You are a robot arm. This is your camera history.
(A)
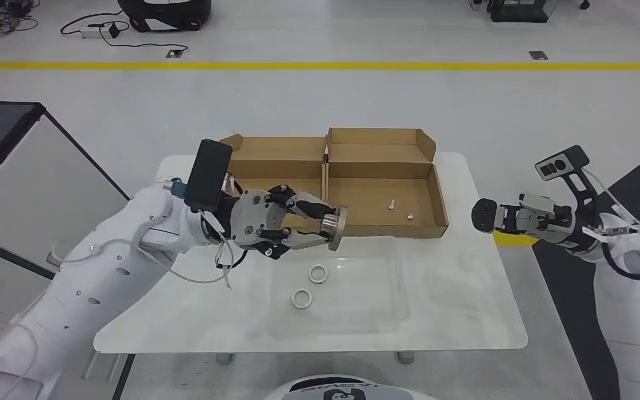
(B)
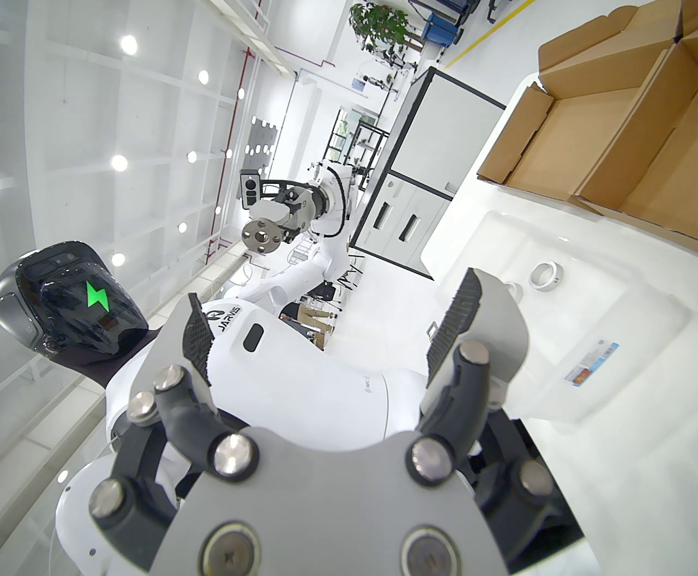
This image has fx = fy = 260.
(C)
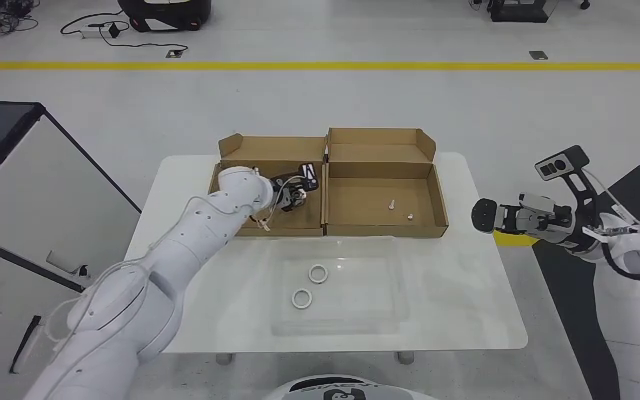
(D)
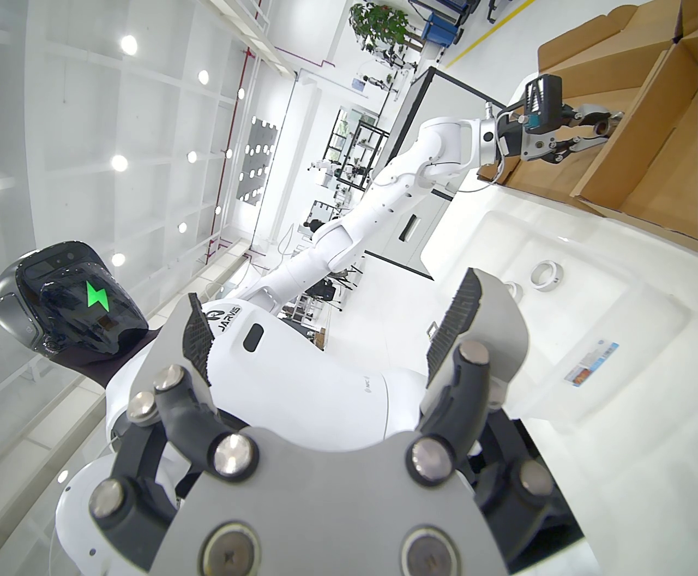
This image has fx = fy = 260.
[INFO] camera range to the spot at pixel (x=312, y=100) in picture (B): 19.0 feet
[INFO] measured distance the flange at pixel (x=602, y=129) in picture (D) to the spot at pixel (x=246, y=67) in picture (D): 23.5 feet
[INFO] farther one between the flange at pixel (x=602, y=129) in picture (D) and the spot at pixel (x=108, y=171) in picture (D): the spot at pixel (x=108, y=171) in picture (D)
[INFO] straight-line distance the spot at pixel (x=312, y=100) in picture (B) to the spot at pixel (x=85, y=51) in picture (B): 13.8 feet
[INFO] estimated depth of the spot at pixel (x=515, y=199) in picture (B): 1.8 feet
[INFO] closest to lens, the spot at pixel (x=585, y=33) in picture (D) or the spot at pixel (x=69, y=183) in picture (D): the spot at pixel (x=585, y=33) in picture (D)
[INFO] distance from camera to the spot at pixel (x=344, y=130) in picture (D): 19.1 feet
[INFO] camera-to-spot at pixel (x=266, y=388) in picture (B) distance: 1.3 feet
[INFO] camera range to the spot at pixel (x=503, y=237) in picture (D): 1.5 feet
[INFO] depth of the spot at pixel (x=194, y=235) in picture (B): 19.5 feet
